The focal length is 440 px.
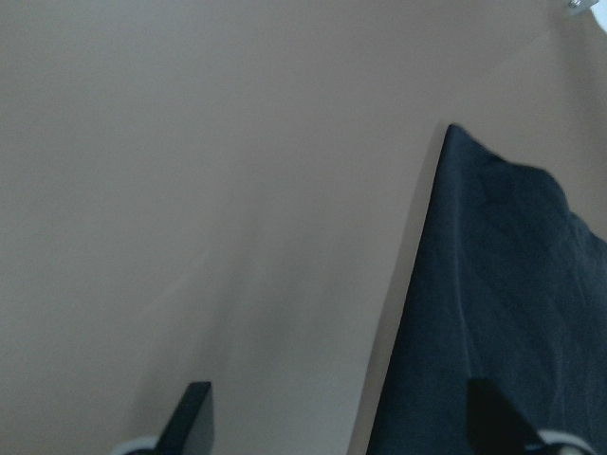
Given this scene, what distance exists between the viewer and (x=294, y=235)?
0.275 metres

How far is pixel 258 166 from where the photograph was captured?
27.9 cm

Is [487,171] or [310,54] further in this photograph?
[487,171]

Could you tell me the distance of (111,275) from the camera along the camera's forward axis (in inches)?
8.41

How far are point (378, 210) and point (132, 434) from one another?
0.204m

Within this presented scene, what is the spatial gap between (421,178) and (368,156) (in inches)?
1.97

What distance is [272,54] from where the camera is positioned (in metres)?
0.317

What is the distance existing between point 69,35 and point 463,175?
0.296 m

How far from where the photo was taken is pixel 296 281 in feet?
0.862

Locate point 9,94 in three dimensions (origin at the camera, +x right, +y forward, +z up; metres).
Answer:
(-0.151, 0.225, 0.070)

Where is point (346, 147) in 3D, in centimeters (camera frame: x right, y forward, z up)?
(3.1, 31.9, 6.0)

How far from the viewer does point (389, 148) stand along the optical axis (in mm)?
339

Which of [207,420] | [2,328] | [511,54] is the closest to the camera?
[207,420]

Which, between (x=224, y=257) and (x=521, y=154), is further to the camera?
(x=521, y=154)

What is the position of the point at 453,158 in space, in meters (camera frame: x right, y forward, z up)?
(0.124, 0.364, 0.059)

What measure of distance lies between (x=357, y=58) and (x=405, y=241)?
0.506ft

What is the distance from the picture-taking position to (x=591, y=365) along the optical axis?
0.355 metres

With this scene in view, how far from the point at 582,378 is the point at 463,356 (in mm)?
128

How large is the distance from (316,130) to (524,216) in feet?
0.671

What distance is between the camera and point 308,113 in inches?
12.34

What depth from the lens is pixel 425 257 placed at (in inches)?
12.30

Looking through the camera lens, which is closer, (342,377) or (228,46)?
(342,377)

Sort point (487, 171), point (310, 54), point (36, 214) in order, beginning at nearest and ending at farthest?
1. point (36, 214)
2. point (310, 54)
3. point (487, 171)
